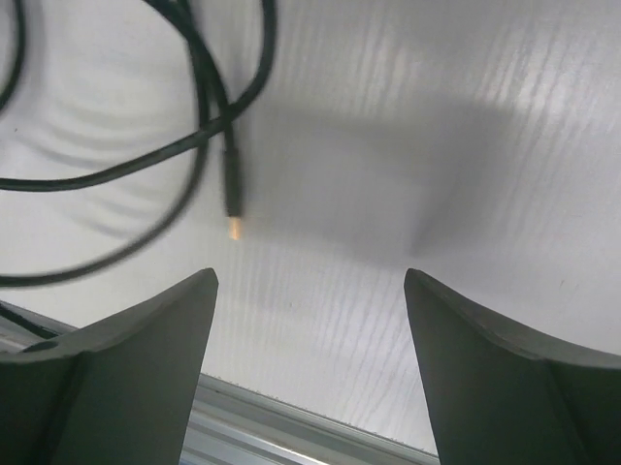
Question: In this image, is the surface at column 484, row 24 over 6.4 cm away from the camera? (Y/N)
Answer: Y.

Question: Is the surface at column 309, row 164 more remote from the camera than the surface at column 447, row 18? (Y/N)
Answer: Y.

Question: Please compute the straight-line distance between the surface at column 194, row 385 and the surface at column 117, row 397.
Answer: Just about 5 cm.

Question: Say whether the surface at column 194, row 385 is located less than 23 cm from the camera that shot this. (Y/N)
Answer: Y.

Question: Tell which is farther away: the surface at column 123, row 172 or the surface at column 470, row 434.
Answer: That would be the surface at column 123, row 172.

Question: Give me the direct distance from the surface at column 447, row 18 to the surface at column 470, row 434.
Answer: 13 cm or so.

